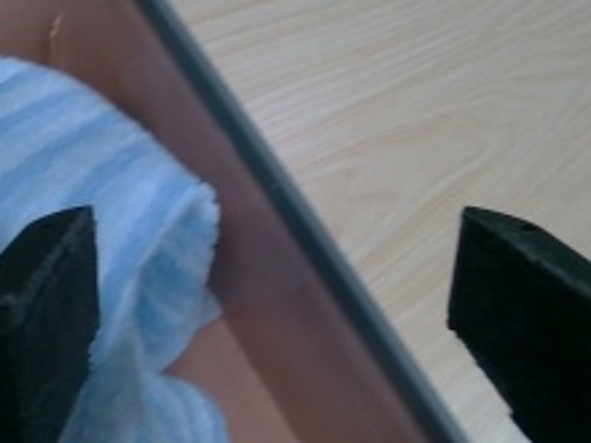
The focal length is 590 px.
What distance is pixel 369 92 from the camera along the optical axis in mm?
336

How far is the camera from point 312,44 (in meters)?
0.34

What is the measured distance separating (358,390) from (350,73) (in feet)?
0.66

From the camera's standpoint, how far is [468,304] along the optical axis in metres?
0.10

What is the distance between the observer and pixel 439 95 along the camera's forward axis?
1.169 ft

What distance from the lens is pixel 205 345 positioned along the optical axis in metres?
0.24

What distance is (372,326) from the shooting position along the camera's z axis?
0.574 feet

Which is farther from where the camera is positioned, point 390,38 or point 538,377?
point 390,38

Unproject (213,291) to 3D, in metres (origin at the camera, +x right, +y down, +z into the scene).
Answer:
(-0.035, 0.029, 0.243)

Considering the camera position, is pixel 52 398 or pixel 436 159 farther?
pixel 436 159

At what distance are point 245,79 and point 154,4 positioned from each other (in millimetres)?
116

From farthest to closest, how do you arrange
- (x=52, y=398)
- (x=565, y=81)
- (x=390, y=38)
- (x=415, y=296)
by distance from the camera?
(x=565, y=81) → (x=390, y=38) → (x=415, y=296) → (x=52, y=398)

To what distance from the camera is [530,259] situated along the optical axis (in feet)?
0.28

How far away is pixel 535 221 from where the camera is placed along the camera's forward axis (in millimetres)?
340

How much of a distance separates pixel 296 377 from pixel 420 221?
126mm

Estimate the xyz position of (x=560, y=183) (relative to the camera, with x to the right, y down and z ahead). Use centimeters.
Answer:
(15.3, -2.2, 36.0)

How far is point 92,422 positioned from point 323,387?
0.288ft

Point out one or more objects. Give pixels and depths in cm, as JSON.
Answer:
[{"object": "cloth", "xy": [20, 170], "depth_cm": 15.3}]
